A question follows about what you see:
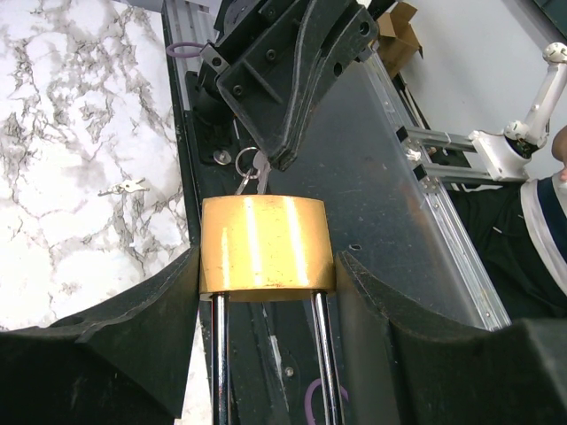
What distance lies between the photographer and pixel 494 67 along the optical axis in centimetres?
206.8

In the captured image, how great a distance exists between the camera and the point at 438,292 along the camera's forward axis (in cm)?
64.3

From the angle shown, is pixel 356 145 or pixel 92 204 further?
pixel 356 145

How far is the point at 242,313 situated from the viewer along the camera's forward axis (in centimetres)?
45.8

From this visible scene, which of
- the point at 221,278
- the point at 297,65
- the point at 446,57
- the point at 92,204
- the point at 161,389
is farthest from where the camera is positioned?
the point at 446,57

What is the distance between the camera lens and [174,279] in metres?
0.107

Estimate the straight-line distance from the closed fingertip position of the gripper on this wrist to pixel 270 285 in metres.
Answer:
0.018

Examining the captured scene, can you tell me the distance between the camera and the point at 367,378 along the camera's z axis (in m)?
0.086

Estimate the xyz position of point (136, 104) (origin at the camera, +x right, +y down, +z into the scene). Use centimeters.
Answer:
(-23.4, -17.6, 54.2)

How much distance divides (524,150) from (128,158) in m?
0.932

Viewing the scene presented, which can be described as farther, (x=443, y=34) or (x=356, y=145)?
(x=443, y=34)

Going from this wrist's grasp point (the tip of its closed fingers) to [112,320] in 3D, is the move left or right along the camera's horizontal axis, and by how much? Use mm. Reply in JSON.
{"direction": "left", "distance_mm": 32}

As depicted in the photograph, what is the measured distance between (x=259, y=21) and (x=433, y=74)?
8.556 ft

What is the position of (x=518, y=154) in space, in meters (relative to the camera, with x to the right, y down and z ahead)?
(0.602, -0.161, 0.887)

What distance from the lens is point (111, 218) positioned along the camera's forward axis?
44.0 cm

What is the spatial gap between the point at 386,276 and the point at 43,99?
1.936 ft

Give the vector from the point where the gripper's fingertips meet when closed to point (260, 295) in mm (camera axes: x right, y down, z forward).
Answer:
(-4, 14, -5)

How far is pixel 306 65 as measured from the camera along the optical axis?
19.2 centimetres

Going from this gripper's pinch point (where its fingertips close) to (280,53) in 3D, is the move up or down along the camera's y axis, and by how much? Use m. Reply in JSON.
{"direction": "up", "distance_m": 0.120}

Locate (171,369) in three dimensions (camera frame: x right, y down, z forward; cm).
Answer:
(-3.3, 4.4, 9.8)

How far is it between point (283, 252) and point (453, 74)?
8.607 ft

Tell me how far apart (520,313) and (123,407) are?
895 millimetres

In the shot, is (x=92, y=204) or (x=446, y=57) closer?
(x=92, y=204)

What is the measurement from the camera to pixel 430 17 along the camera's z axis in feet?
7.948

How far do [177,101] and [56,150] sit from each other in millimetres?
208

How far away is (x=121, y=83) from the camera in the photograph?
54.9cm

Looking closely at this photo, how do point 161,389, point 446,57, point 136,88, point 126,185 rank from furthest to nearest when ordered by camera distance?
point 446,57
point 136,88
point 126,185
point 161,389
